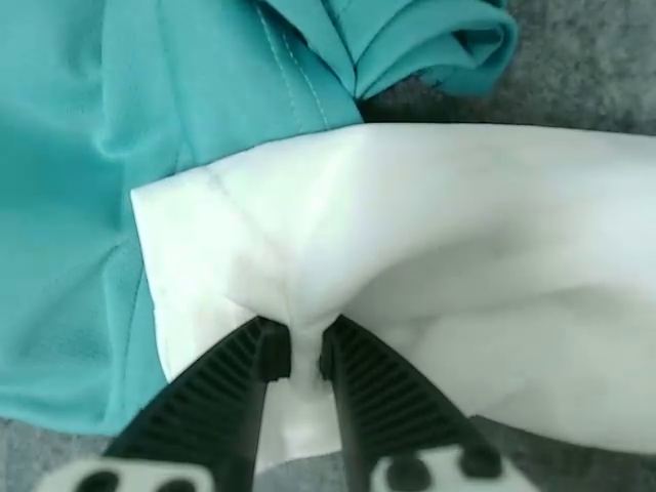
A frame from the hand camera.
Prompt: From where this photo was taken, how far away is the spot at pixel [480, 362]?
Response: 13.2 cm

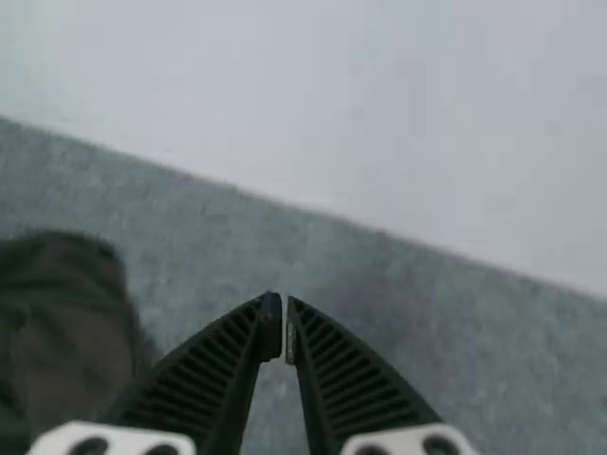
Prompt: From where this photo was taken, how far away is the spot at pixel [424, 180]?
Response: 36.4 cm

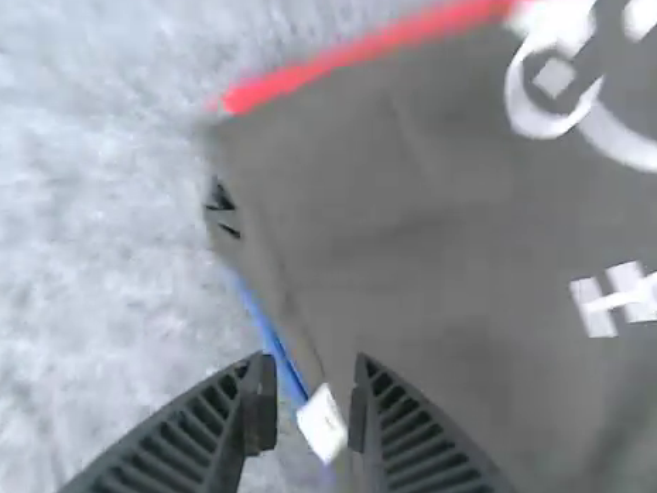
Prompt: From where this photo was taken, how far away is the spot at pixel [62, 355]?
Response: 22.8 cm

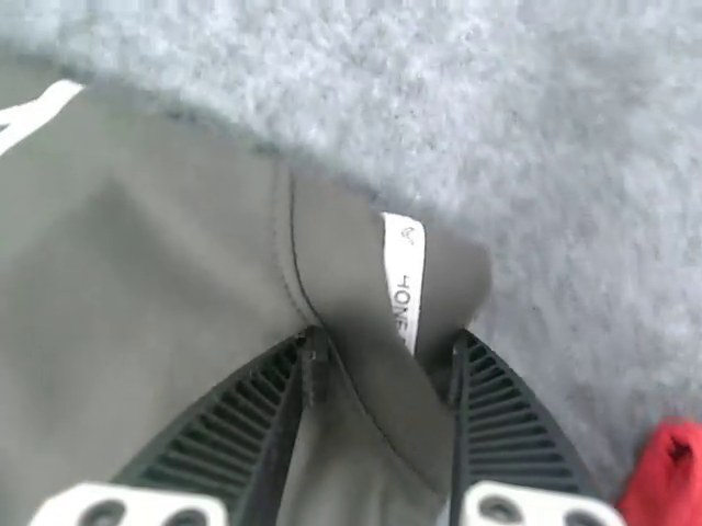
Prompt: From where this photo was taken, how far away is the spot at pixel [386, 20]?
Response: 13.2 cm

